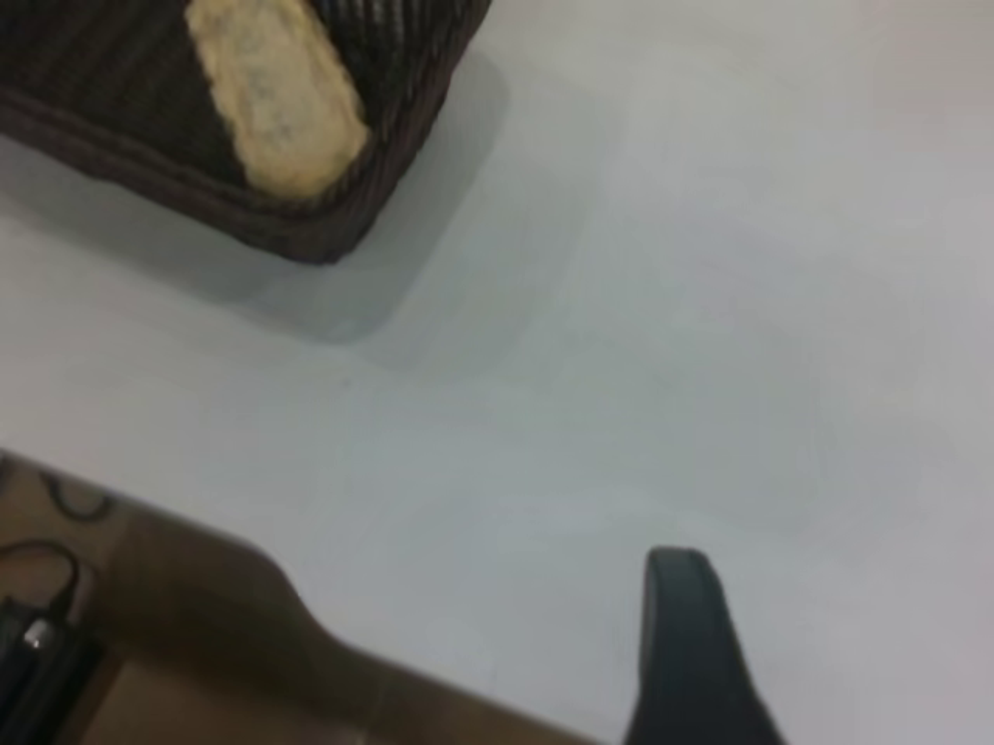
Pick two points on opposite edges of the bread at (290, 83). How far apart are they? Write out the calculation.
True span ≈ 6.2 cm
Edge pixels: (220, 114), (340, 62)
Apparent span = √((340 - 220)² + (114 - 62)²) = 131 px
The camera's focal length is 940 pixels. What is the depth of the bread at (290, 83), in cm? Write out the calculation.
Depth = focal length × true span / apparent span = 940 × 6.2 / 131 = 44.5 cm
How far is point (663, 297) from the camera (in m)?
0.474
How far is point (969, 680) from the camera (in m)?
0.404
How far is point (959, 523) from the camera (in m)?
0.431
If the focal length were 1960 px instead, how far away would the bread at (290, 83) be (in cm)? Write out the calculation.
Depth = focal length × true span / apparent span = 1960 × 6.2 / 131 = 92.8 cm
